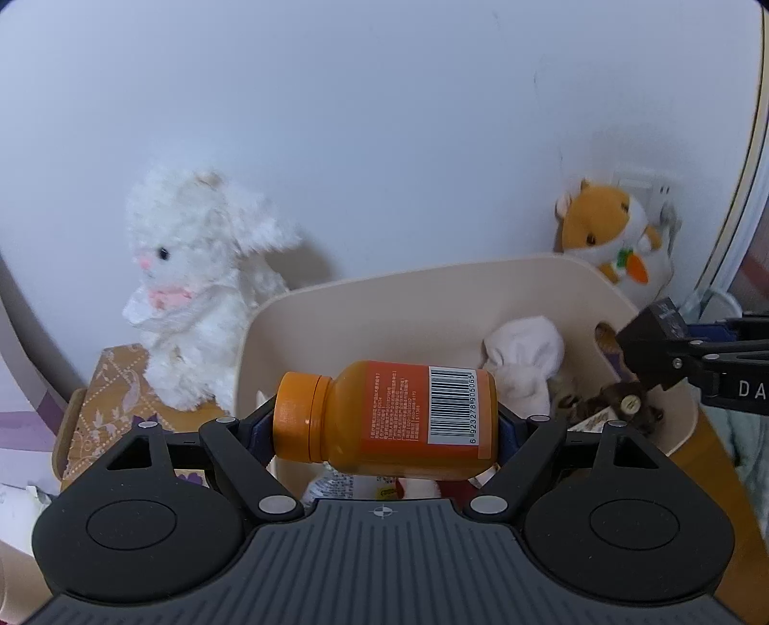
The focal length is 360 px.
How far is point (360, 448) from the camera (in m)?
0.105
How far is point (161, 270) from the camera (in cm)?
23.2
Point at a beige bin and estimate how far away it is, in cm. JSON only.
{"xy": [436, 315], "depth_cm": 31.1}
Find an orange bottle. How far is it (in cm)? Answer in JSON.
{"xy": [393, 419], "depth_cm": 10.9}
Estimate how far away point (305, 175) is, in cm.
30.9
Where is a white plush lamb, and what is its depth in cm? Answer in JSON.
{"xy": [201, 233], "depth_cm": 23.1}
